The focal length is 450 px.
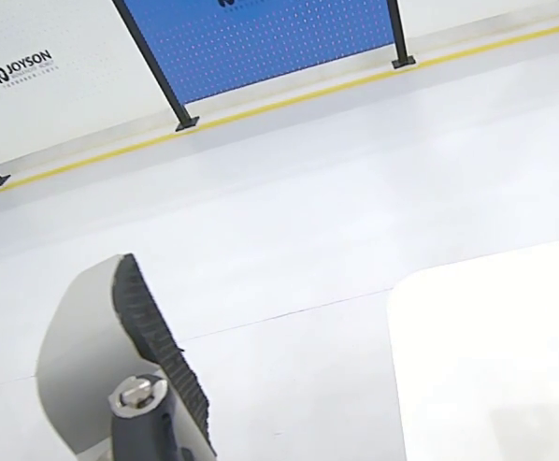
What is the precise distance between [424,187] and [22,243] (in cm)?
208.6

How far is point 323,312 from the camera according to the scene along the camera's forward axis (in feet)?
4.89

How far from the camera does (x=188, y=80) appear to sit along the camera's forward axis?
3.00m

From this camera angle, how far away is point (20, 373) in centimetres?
179.0

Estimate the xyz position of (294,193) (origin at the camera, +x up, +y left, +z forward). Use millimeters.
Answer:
(169, -72, 2101)

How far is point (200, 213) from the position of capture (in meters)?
2.23

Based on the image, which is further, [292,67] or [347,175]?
[292,67]

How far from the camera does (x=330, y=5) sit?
265.6 centimetres

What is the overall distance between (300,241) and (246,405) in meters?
0.70

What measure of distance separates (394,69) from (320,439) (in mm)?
2365

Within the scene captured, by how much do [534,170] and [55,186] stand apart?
273.0cm

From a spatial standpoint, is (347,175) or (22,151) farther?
(22,151)

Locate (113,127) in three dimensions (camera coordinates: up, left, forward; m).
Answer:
(0.657, 1.054, 3.231)

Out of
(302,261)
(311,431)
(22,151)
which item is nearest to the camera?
(311,431)

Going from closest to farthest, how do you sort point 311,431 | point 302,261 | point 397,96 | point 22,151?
point 311,431 → point 302,261 → point 397,96 → point 22,151

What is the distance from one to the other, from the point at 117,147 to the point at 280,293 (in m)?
2.06

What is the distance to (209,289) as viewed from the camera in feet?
5.86

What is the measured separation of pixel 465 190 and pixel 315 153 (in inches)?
33.48

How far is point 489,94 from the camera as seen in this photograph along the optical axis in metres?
2.20

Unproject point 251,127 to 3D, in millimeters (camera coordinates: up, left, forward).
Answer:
(604, 154, 2805)

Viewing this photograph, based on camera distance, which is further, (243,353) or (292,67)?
(292,67)

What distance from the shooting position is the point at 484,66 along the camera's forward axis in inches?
96.54

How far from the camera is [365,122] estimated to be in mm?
2382
